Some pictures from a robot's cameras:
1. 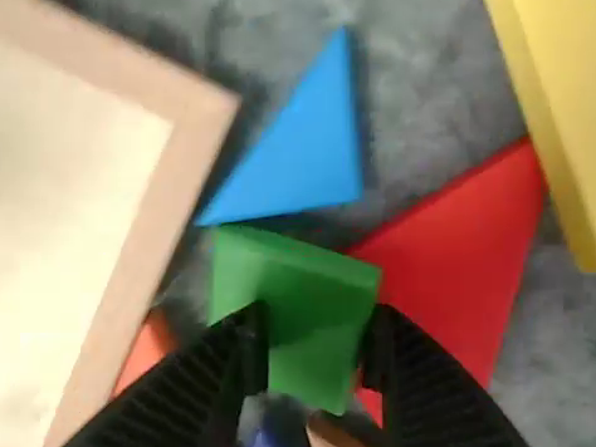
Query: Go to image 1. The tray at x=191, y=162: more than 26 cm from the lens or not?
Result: no
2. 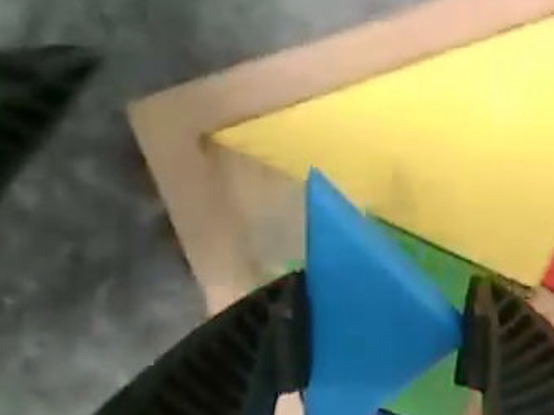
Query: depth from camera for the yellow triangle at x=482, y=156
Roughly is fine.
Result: around 14 cm
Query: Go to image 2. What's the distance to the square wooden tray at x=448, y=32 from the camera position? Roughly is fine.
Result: around 14 cm
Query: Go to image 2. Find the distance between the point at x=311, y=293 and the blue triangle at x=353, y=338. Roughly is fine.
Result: around 1 cm
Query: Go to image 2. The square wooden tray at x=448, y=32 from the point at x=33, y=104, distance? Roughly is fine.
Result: around 7 cm
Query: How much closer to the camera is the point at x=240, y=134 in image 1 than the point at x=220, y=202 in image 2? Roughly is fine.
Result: 3 cm
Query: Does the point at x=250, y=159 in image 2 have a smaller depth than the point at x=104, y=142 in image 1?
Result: no
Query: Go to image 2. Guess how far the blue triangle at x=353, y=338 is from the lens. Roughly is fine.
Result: around 12 cm
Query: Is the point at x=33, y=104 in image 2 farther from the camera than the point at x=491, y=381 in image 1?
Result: no
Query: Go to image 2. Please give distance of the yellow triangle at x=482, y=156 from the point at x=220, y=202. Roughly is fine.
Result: around 5 cm
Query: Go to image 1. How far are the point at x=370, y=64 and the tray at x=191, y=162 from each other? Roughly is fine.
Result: around 4 cm
